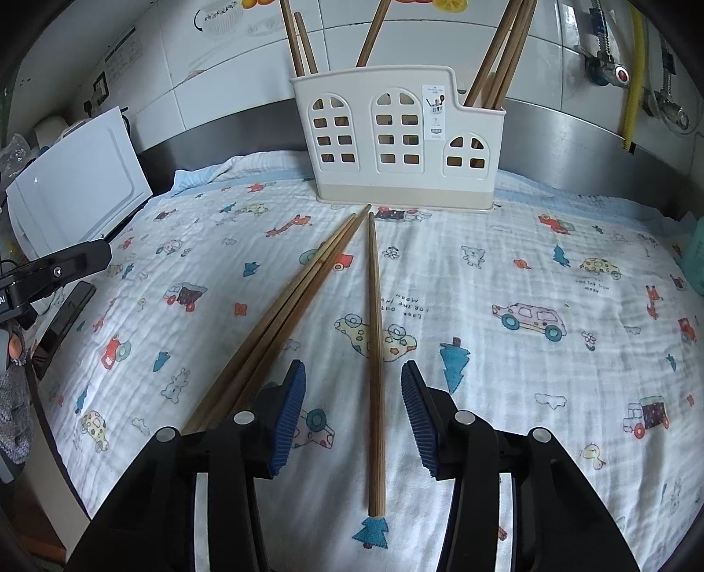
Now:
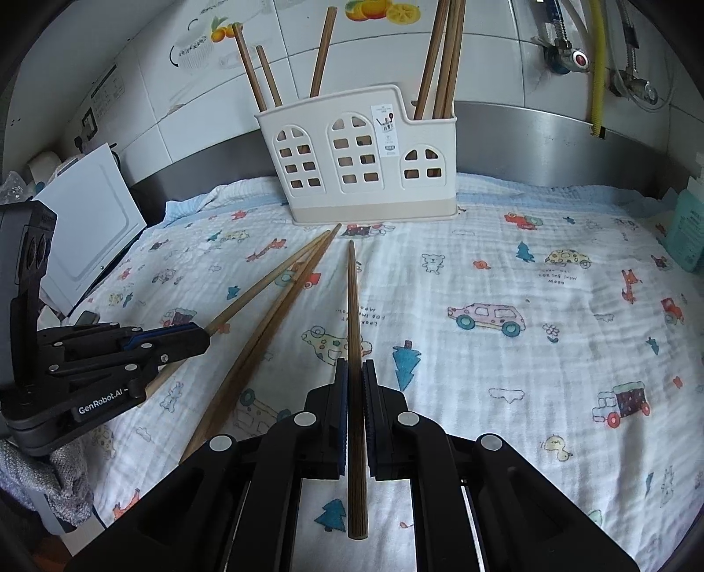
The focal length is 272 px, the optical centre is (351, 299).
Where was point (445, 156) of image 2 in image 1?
[491, 148]
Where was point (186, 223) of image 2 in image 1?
[196, 194]
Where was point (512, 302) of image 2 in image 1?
[553, 305]
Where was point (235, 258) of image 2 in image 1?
[253, 232]
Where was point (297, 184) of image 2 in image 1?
[328, 158]
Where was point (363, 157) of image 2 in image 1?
[406, 137]
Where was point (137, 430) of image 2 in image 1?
[133, 422]
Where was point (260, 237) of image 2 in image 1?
[281, 212]
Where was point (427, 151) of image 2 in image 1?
[473, 140]
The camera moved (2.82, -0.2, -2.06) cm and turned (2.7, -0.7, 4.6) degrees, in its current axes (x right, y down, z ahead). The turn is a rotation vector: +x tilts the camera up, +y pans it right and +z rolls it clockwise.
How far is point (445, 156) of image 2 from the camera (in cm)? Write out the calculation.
Same point in image 1: (491, 148)
Lens distortion: too large to triangulate
Depth by eye ≈ 21.5 cm
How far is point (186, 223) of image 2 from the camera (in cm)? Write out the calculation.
Same point in image 1: (196, 194)
Lens distortion: too large to triangulate
Depth by eye ≈ 41.8 cm
